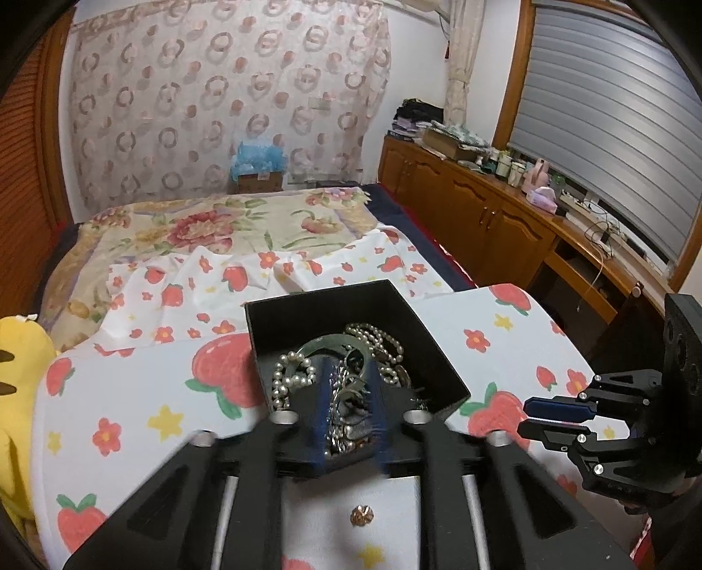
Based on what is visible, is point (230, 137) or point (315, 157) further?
point (315, 157)

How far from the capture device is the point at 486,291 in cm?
35.5

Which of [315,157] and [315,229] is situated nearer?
[315,229]

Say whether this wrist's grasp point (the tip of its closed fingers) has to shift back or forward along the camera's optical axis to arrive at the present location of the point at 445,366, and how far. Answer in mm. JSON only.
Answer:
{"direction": "forward", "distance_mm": 53}

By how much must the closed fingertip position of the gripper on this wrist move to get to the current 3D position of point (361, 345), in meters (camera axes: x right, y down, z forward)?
(0.009, 0.004, 0.088)

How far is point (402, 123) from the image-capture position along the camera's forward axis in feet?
5.690

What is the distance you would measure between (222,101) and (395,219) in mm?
1387

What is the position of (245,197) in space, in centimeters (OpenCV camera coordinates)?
(-46.8, -44.5, 107.1)

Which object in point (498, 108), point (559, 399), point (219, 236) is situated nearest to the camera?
point (559, 399)

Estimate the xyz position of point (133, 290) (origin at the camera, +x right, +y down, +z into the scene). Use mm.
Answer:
(-559, -21, 527)

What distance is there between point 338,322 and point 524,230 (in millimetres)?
1243

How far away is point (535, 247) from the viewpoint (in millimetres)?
1041

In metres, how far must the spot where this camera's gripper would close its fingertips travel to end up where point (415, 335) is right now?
0.100

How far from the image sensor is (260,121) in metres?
1.474

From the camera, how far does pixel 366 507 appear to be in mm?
144

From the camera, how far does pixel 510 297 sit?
35.8cm

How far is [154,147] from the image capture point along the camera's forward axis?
1209 millimetres

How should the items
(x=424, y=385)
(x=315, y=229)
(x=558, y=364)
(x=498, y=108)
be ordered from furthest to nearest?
(x=498, y=108) > (x=315, y=229) > (x=558, y=364) > (x=424, y=385)

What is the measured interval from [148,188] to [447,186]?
200.2cm

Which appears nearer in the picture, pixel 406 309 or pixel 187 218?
pixel 406 309

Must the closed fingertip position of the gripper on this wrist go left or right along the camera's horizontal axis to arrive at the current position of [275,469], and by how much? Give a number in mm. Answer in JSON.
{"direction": "left", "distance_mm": 20}

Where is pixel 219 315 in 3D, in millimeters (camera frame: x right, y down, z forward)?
(-308, 41, 581)

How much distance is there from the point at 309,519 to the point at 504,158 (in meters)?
1.890

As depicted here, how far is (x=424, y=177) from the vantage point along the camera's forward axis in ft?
5.376

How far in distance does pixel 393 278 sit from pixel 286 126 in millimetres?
1533

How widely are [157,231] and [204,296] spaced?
51.0 centimetres

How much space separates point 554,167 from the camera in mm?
1158
